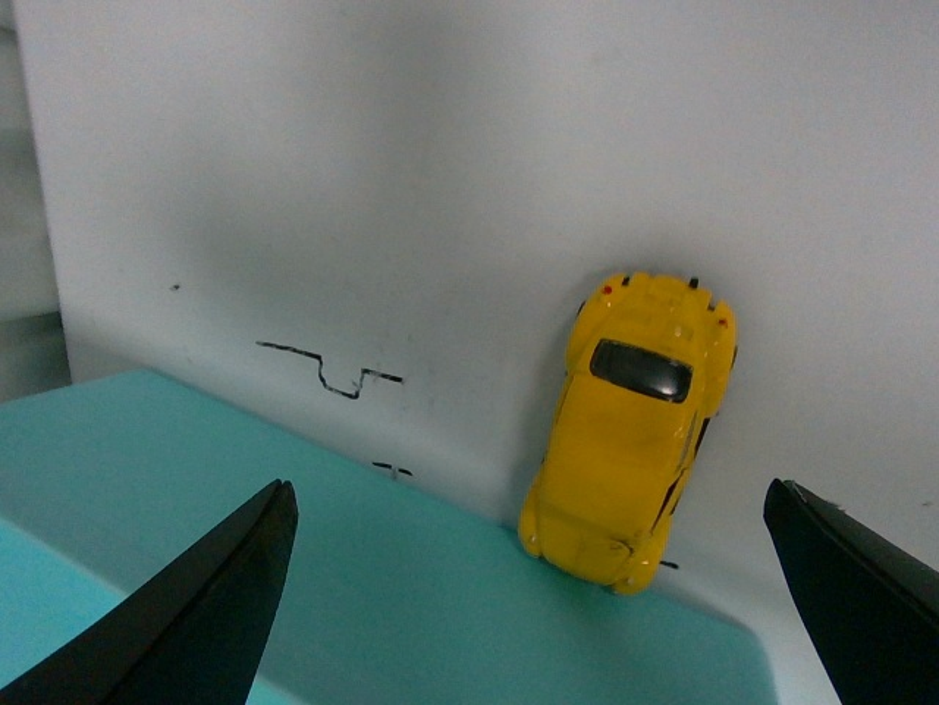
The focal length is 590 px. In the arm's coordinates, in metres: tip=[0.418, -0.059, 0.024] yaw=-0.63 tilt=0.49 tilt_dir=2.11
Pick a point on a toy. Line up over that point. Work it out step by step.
Toy: pixel (636, 426)
Going straight down, the gripper lands at: (607, 370)
Gap right in the image: about 0.010 m
Gap up in the image: about -0.012 m
Image right, in the arm's axes = (cos(yaw), sin(yaw)) = (cos(-0.63), sin(-0.63)) = (0.808, -0.589)
Image up, in the arm's axes = (-sin(yaw), cos(yaw)) = (0.589, 0.808)
Move = gap right * image right + gap up * image up = 0.010 * (0.808, -0.589) + (-0.012) * (0.589, 0.808) = (0.001, -0.016) m
Target = tip + move = (0.418, -0.059) + (0.001, -0.016) = (0.419, -0.075) m
Distance to move = sqrt(0.001^2 + (-0.016)^2) = 0.016 m
Lined up before moving (within 0.02 m)? 0.016 < 0.02, so yes
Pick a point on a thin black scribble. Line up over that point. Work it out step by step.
Thin black scribble: pixel (322, 378)
Going straight down, the gripper lands at: (607, 370)
Gap right in the image: about -0.120 m
Gap up in the image: about -0.034 m
Image right, in the arm's axes = (cos(yaw), sin(yaw)) = (cos(-0.63), sin(-0.63)) = (0.808, -0.589)
Image up, in the arm's axes = (-sin(yaw), cos(yaw)) = (0.589, 0.808)
Move = gap right * image right + gap up * image up = -0.120 * (0.808, -0.589) + (-0.034) * (0.589, 0.808) = (-0.117, 0.043) m
Target = tip + move = (0.418, -0.059) + (-0.117, 0.043) = (0.301, -0.016) m
Distance to move = sqrt((-0.117)^2 + 0.043^2) = 0.125 m
Lined up before moving (within 0.02 m)? 0.125 >= 0.02, so no
